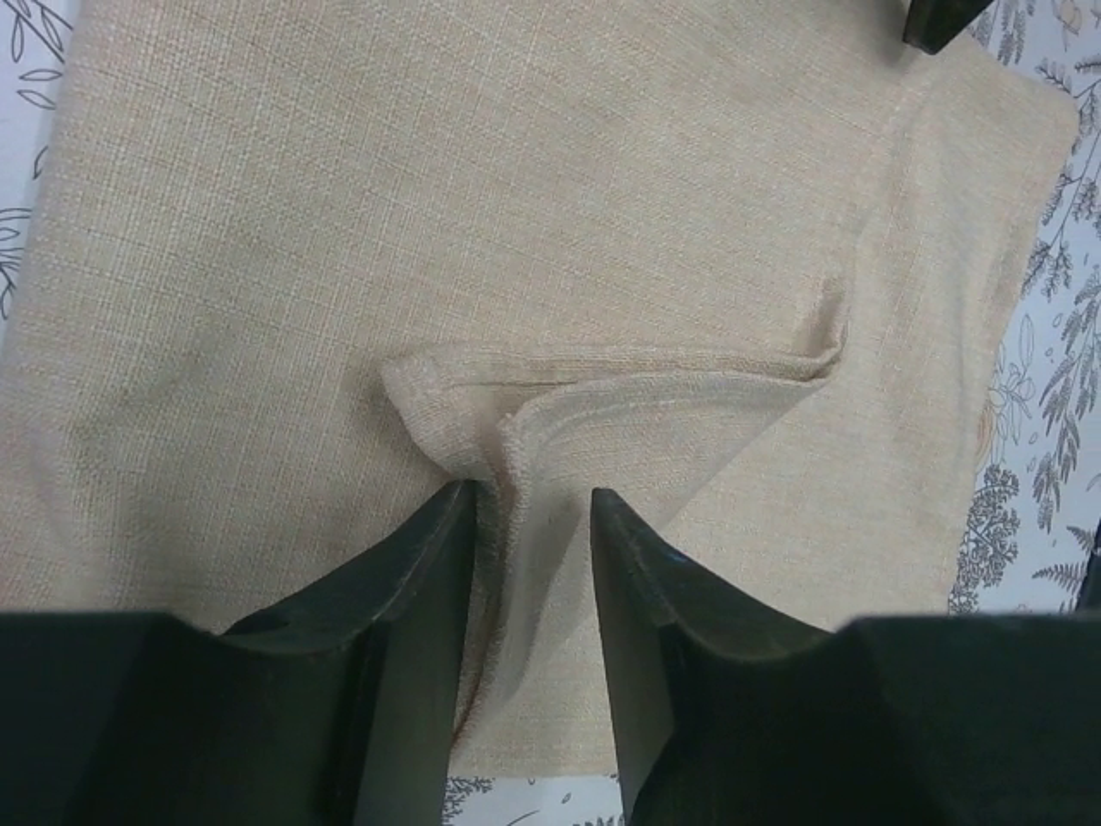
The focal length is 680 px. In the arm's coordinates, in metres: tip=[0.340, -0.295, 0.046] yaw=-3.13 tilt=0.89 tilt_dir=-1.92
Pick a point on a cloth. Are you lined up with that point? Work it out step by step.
Cloth: pixel (362, 253)
Going straight down, the gripper lands at: (515, 494)
Offset right in the picture ≈ -0.032 m
Offset up in the picture ≈ 0.054 m
Picture right, in the arm's axes = (cos(yaw), sin(yaw)) = (cos(-3.13), sin(-3.13)) = (-1.000, -0.012)
Picture up, in the arm's axes = (-sin(yaw), cos(yaw)) = (0.012, -1.000)
Move = offset right × picture right + offset up × picture up = -0.032 × (-1.000, -0.012) + 0.054 × (0.012, -1.000) = (0.033, -0.054) m
Goal = tip + move = (0.340, -0.295) + (0.033, -0.054) = (0.373, -0.349) m
Length of the move = √(0.033² + (-0.054)²) = 0.063 m
Lined up (within 0.02 m)? 0.063 ≥ 0.02, so no
